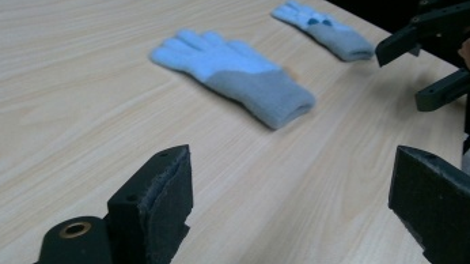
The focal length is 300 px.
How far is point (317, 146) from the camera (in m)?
0.218
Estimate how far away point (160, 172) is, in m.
0.077
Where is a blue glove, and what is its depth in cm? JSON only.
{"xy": [334, 34], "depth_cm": 33.6}
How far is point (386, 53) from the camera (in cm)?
28.3
